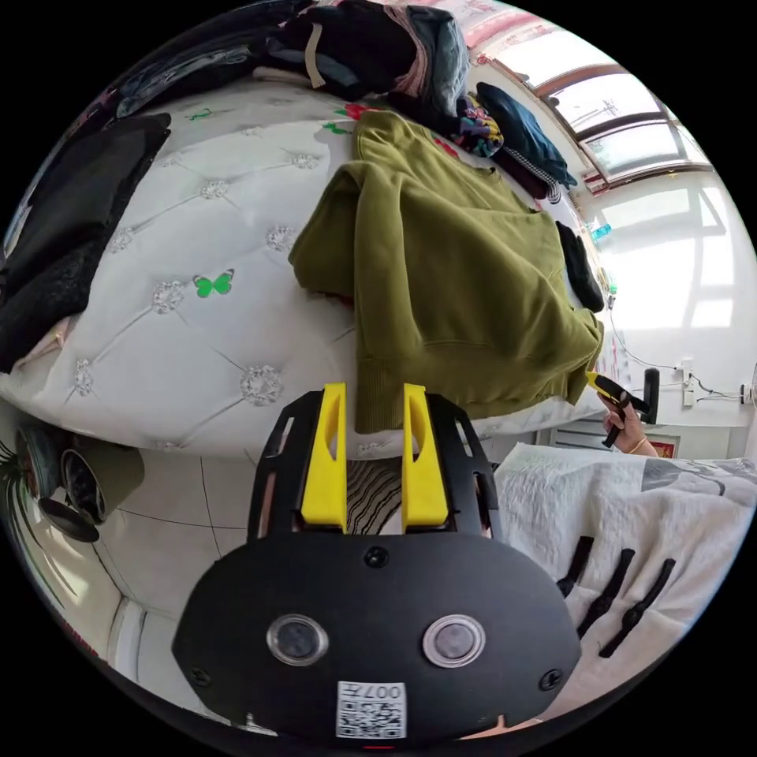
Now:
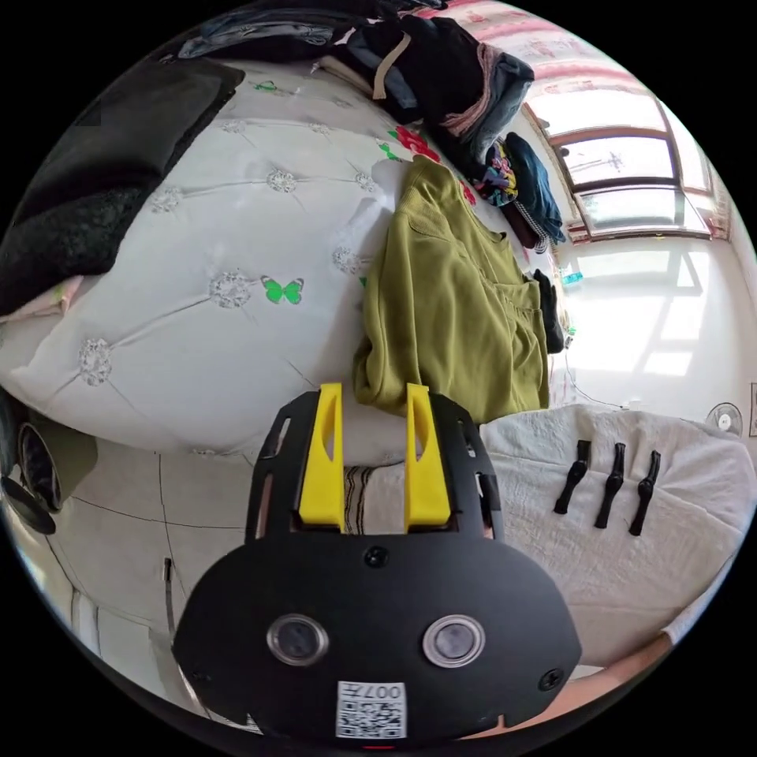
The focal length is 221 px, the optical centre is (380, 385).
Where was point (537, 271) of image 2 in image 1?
[557, 223]
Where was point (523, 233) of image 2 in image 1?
[529, 183]
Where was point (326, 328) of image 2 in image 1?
[259, 310]
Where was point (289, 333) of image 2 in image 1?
[220, 323]
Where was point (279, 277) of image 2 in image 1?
[210, 273]
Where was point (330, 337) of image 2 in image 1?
[264, 318]
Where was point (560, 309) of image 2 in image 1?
[594, 266]
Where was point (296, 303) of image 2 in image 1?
[225, 293]
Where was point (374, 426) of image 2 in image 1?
hidden
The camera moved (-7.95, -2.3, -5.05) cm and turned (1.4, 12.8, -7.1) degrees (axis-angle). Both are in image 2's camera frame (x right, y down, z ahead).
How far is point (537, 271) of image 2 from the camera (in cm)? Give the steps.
In image 1: (557, 223)
Lens distortion: too large to triangulate
Estimated depth ≈ 71.8 cm
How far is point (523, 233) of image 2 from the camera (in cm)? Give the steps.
In image 1: (529, 183)
Lens distortion: too large to triangulate
Estimated depth ≈ 60.6 cm
